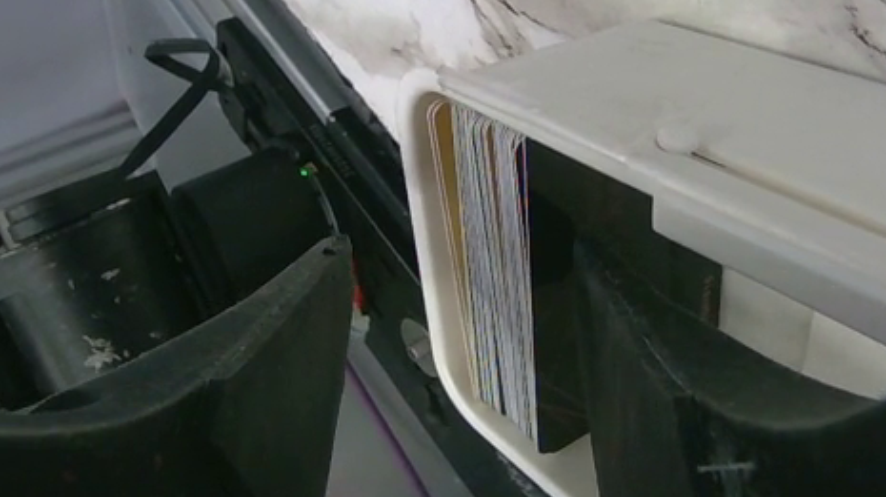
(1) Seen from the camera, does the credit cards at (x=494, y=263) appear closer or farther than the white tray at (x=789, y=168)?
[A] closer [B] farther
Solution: B
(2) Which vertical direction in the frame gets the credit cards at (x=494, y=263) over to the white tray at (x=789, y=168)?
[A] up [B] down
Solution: A
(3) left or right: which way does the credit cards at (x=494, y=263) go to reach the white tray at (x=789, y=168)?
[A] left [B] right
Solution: B
